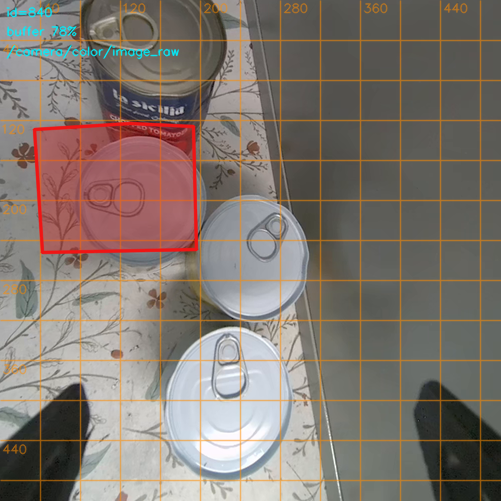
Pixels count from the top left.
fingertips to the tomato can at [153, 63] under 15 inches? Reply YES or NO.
YES

